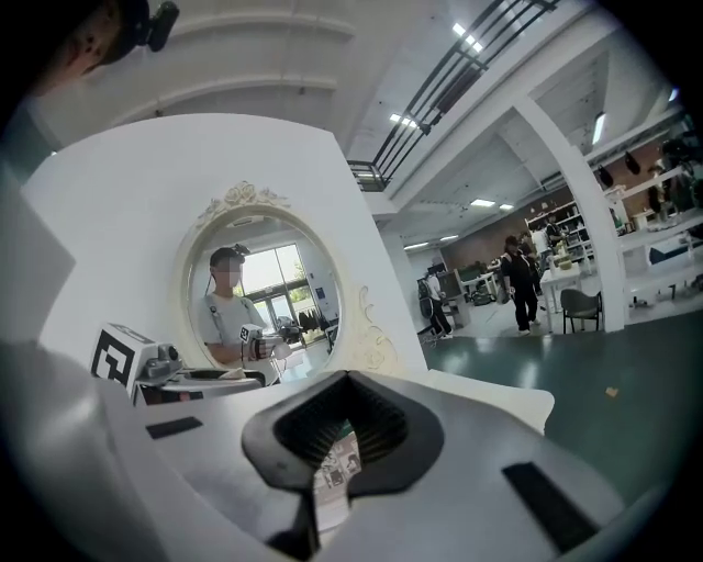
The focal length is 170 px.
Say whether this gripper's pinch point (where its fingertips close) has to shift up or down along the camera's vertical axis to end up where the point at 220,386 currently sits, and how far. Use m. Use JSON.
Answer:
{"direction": "down", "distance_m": 0.038}

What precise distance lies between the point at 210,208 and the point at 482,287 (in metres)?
5.214

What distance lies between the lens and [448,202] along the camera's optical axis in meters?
3.164

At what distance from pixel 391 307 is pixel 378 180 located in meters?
3.071

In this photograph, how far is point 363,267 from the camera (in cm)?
54.9

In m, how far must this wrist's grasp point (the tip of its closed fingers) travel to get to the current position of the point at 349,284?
0.403

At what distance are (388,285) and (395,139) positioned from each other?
3.165m

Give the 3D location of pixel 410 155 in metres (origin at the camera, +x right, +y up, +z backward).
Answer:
(0.849, 1.904, -1.974)

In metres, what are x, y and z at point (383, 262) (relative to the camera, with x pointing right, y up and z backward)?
(0.121, 0.087, -0.615)

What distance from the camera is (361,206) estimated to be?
0.645 metres

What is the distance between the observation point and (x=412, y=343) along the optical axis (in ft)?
1.910

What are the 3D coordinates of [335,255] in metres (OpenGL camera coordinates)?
(-0.051, 0.096, -0.508)

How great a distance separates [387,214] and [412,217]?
2.902ft

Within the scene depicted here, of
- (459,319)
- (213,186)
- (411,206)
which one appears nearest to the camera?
(213,186)

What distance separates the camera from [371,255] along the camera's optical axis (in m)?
0.590

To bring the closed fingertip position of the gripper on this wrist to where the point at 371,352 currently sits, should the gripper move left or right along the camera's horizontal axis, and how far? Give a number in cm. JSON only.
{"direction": "right", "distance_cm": 6.8}

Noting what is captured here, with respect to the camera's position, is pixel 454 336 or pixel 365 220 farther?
pixel 454 336

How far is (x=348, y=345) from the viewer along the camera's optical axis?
18.44 inches

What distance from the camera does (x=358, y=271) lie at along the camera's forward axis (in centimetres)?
53.4

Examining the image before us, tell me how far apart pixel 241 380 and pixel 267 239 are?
17.77 inches

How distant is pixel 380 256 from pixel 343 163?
19.36 inches

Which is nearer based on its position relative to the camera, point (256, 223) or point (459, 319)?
point (256, 223)

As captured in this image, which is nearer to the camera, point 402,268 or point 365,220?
point 365,220

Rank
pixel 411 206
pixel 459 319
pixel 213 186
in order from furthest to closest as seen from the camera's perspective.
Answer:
pixel 459 319 → pixel 411 206 → pixel 213 186

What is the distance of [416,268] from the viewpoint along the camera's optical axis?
422.1 centimetres

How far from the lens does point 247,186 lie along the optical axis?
428 millimetres

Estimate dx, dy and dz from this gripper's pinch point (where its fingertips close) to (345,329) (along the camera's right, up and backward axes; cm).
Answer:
(-1.2, -7.5, -36.8)
